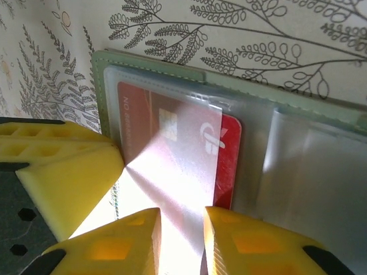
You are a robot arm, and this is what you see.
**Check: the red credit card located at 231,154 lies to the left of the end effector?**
No

